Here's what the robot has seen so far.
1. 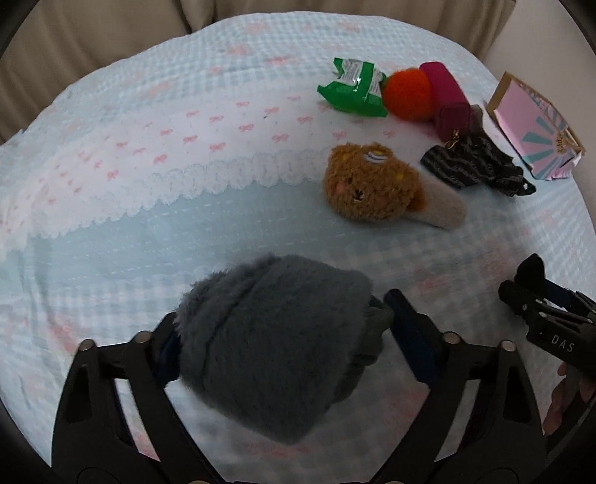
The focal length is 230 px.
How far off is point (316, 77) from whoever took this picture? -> 258mm.
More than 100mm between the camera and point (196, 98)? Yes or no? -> Yes.
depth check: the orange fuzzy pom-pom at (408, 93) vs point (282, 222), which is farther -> The orange fuzzy pom-pom at (408, 93).
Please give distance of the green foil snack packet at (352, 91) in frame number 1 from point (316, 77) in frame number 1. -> 86mm.
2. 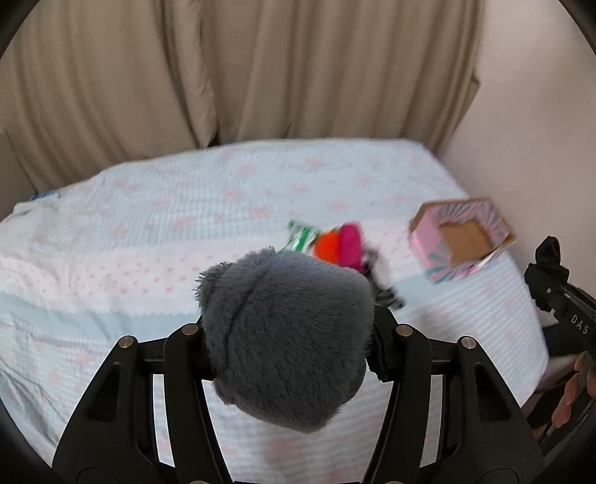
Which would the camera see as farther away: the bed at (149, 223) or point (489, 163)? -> Point (489, 163).
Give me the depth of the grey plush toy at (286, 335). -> 67mm.
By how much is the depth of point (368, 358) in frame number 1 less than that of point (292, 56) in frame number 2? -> 519mm.
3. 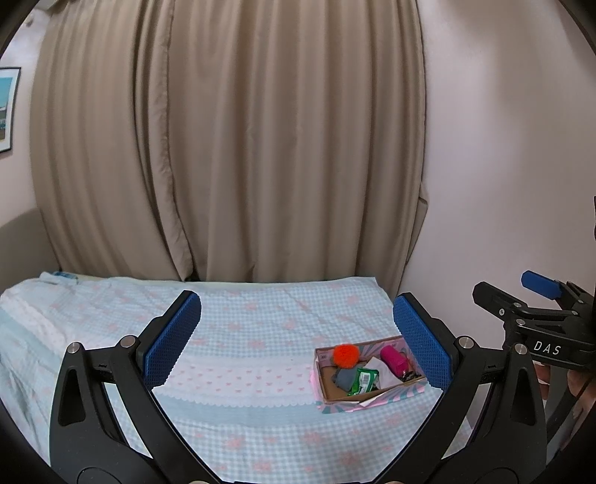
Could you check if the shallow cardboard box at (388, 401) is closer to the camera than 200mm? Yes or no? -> No.
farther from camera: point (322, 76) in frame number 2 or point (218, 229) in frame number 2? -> Point (322, 76) in frame number 2.
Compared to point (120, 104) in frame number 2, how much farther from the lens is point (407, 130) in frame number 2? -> 427mm.
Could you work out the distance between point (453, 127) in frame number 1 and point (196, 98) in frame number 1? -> 308mm.
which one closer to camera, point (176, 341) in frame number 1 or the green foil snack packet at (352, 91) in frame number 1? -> Point (176, 341) in frame number 1.
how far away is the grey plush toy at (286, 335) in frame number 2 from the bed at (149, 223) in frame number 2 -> 576mm.
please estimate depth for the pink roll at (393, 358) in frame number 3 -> 528mm.
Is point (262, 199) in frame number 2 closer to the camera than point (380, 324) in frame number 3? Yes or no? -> Yes.
